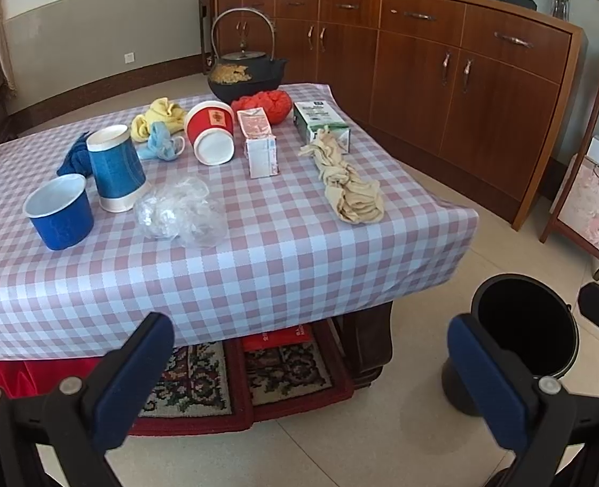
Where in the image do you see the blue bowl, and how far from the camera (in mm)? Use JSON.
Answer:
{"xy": [61, 211], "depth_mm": 258}

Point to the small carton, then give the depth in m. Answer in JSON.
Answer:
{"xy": [261, 149], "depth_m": 0.357}

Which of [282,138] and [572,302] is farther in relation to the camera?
[572,302]

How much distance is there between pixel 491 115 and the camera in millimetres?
916

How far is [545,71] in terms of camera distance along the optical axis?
681mm

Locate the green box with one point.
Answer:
[320,123]

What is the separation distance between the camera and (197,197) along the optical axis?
0.900 ft

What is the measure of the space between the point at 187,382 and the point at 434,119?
118.0 cm

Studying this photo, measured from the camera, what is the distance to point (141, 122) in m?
0.465

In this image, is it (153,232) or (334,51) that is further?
(334,51)

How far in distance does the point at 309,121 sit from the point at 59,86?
2.693 m

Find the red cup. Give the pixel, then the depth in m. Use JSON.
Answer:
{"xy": [210, 131], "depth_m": 0.372}

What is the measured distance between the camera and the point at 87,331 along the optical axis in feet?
0.922

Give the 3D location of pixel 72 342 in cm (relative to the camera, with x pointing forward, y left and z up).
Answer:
(28.5, 24.9, -11.3)

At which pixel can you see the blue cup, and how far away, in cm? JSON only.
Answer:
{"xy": [117, 168], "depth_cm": 30.7}

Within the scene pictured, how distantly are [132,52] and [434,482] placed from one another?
3.125m

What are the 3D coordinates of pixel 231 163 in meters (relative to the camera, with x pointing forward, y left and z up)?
(0.410, 0.089, 0.103)

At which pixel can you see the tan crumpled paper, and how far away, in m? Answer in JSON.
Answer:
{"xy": [349, 179], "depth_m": 0.338}

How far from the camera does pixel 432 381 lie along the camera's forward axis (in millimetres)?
633

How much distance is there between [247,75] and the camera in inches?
20.59

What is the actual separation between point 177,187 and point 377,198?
0.185m

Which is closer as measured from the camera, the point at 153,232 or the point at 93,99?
the point at 153,232

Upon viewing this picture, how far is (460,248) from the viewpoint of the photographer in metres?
0.369
